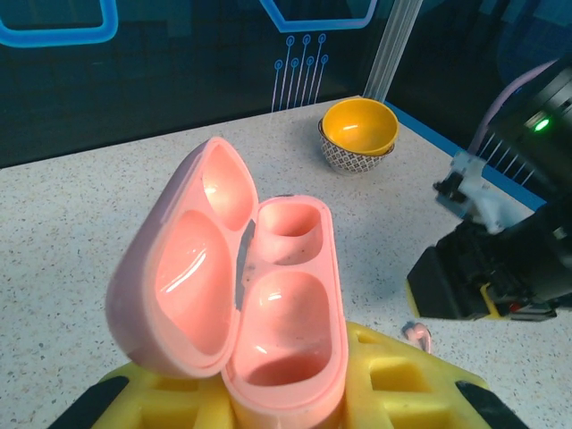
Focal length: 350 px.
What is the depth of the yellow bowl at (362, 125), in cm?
52.3
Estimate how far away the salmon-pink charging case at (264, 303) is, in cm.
6.2
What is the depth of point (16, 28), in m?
0.368
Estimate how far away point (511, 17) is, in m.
0.565
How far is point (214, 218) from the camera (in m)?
0.072
